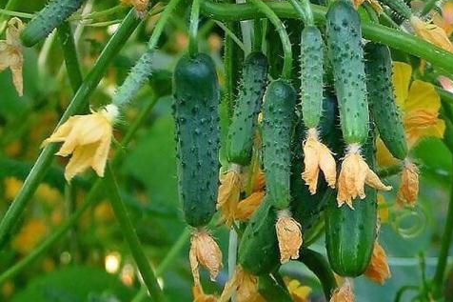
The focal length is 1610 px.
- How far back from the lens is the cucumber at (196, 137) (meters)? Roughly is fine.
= 0.83
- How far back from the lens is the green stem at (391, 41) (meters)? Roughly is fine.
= 0.82
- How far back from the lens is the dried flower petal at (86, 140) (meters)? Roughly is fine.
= 0.79
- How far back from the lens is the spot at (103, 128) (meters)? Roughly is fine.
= 0.80
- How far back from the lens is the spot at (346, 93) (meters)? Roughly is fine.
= 0.79
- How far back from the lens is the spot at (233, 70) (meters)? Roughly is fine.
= 0.90
